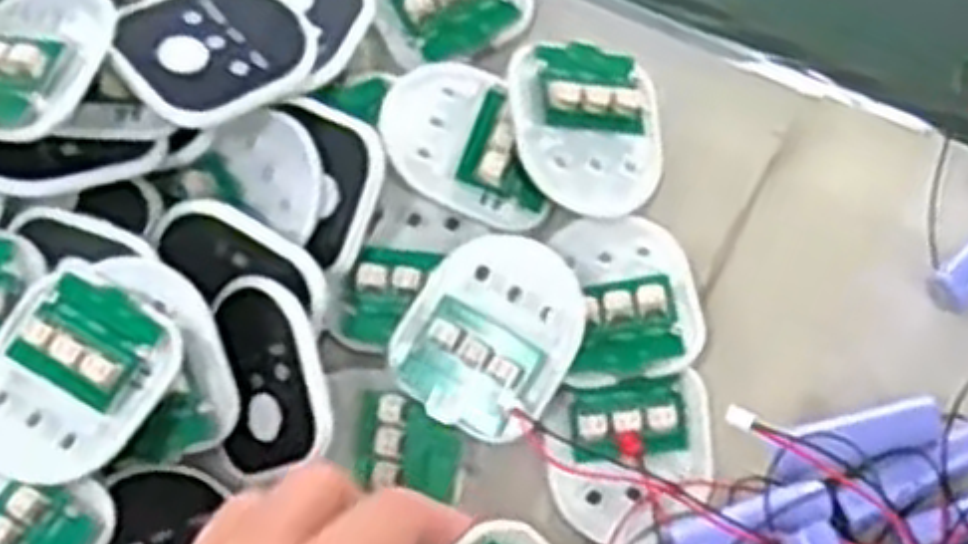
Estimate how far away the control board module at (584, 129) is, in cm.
43.7
